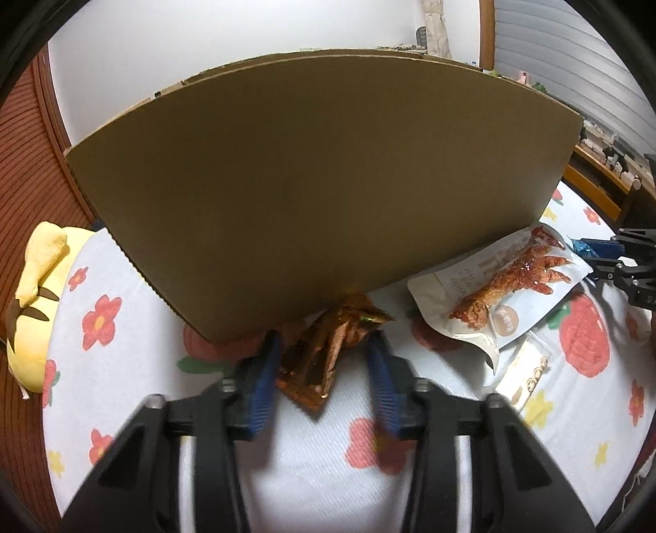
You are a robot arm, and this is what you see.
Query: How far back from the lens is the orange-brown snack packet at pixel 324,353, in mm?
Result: approximately 111 mm
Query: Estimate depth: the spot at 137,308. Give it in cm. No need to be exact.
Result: approximately 15 cm
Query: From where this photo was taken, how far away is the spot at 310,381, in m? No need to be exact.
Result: approximately 0.11 m
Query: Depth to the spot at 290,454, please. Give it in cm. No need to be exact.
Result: approximately 9 cm
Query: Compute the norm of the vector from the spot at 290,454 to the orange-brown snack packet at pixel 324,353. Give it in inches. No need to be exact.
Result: approximately 2 in
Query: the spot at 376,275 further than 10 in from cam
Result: no
